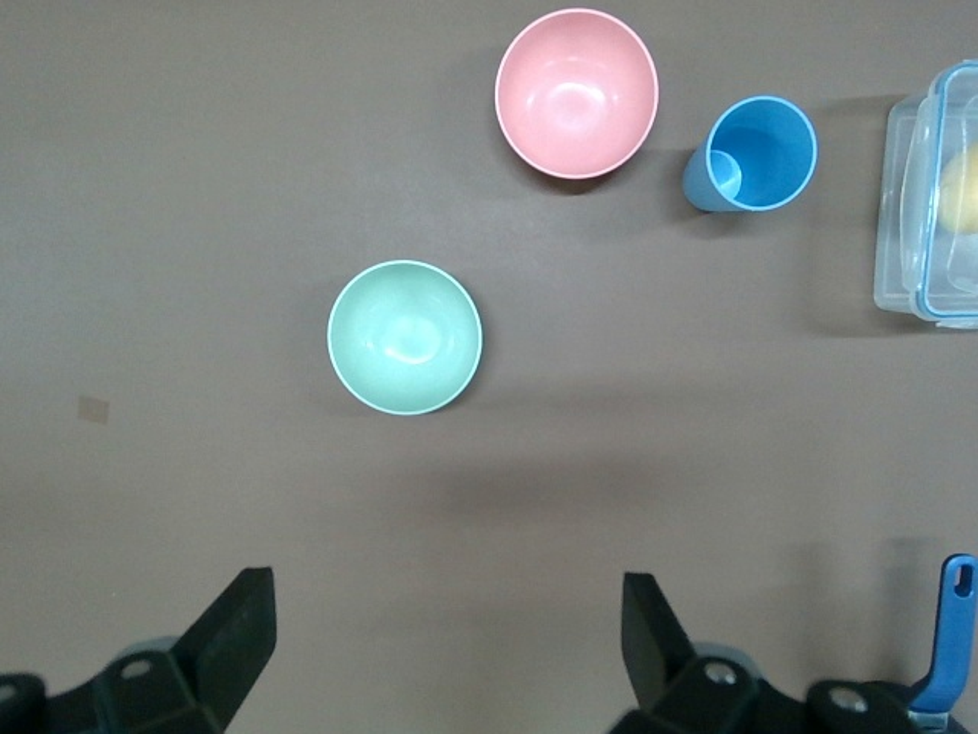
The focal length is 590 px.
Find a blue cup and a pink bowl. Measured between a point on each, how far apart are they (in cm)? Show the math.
Blue cup: at (749, 155), depth ≈ 51.8 cm
Pink bowl: at (575, 92), depth ≈ 52.7 cm
Difference across the image ≈ 16.3 cm
Depth difference = 52.7 − 51.8 = 0.9 cm
Distance = √(difference across the image² + depth difference²) = √(16.3² + 0.9²) = 16.3 cm
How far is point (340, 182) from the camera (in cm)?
55.3
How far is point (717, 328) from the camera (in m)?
0.564
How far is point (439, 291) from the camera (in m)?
0.536
